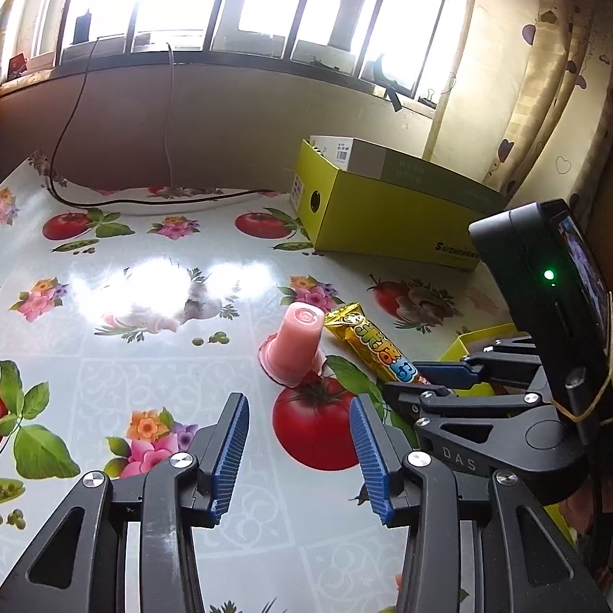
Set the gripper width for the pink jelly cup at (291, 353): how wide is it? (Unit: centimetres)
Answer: 5.5 centimetres
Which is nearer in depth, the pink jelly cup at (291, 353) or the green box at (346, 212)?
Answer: The pink jelly cup
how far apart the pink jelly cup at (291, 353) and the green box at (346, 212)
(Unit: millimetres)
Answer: 188 millimetres
